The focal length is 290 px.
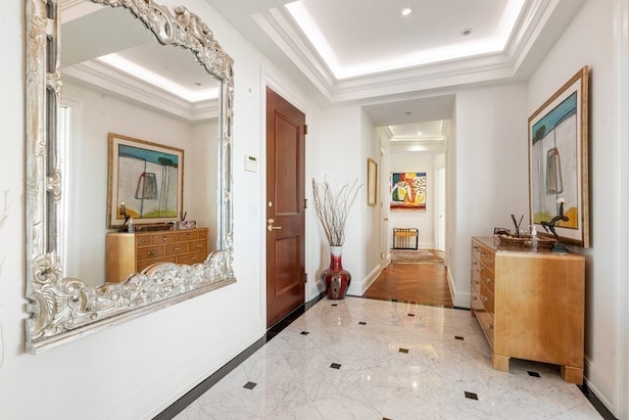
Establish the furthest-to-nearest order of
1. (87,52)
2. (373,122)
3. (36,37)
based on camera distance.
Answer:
1. (373,122)
2. (87,52)
3. (36,37)

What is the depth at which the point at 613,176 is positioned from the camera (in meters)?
1.64

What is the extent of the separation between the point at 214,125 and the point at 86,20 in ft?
2.94

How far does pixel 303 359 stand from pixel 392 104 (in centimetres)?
320

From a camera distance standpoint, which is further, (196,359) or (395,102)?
(395,102)

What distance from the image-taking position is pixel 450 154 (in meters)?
4.55

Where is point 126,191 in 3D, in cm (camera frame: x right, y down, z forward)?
(-102, -10, 157)

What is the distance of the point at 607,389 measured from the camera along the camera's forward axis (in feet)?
5.58

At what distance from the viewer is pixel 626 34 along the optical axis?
1519 mm

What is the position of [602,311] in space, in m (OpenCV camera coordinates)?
(1.75, 0.61, 1.77)

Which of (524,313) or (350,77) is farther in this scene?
(350,77)

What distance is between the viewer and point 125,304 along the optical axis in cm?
149

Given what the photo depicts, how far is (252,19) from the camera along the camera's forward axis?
2.22m

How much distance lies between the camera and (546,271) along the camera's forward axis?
77.7 inches

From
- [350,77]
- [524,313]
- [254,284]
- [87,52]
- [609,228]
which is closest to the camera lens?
[87,52]

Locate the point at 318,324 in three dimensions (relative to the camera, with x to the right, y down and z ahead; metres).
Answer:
(0.03, 1.15, 2.93)

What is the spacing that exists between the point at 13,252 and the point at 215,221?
1.12 m

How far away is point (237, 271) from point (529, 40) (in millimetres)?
3182

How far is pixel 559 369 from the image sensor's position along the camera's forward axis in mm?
2081

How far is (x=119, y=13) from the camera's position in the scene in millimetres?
1468

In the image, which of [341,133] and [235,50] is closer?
[235,50]

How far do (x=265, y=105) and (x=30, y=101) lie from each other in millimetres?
1868

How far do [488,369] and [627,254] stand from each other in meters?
1.14
